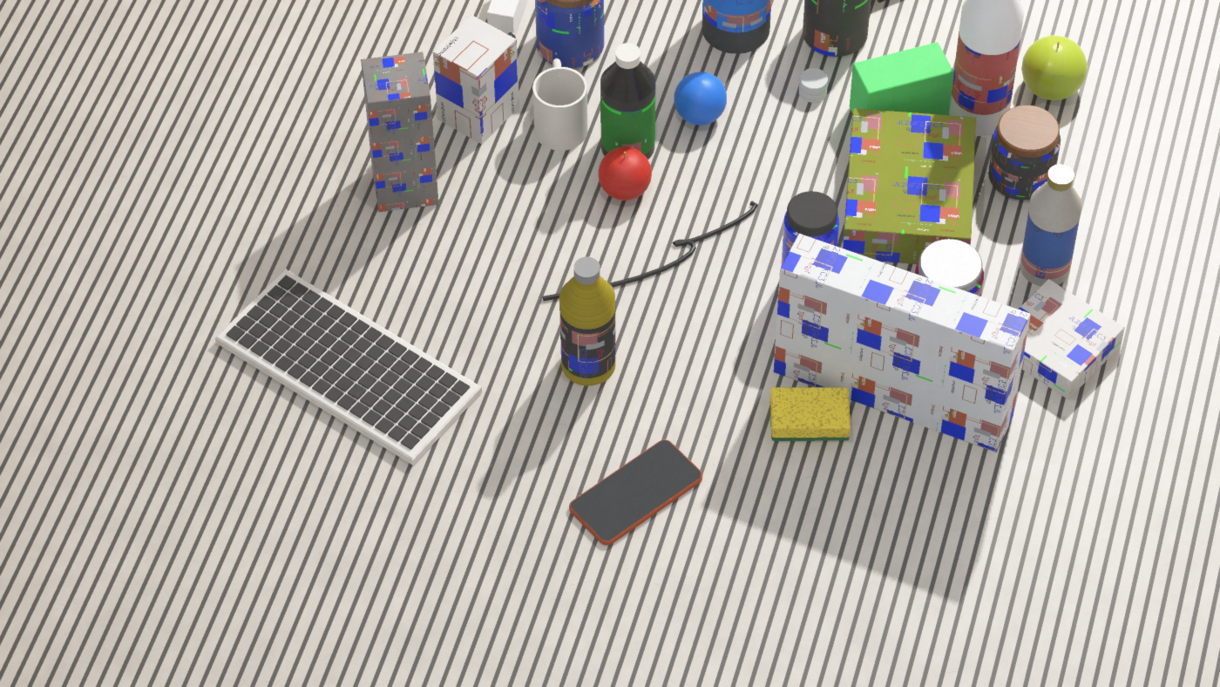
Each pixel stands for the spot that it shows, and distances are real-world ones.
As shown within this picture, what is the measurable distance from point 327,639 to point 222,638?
11.6 cm

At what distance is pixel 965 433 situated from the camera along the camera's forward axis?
140.00 inches

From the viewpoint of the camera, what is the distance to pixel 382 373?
3.613m

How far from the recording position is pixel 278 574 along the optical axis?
3.462m

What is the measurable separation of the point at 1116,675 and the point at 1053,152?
2.280 feet

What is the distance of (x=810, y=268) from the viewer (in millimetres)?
3472

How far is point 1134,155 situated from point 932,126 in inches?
10.32

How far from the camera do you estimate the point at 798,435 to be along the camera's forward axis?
3.560 m

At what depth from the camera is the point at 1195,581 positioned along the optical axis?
3.451m

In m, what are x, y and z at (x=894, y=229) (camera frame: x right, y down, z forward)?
(0.342, -0.137, 3.686)

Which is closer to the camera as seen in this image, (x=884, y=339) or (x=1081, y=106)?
(x=884, y=339)

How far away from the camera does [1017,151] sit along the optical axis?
3.716 metres

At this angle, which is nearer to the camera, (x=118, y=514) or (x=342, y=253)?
(x=118, y=514)

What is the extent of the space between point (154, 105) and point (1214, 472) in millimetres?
1396

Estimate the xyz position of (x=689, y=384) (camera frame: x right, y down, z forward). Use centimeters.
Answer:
(9.4, 4.9, 361.9)

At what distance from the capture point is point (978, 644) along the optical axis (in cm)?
340.2
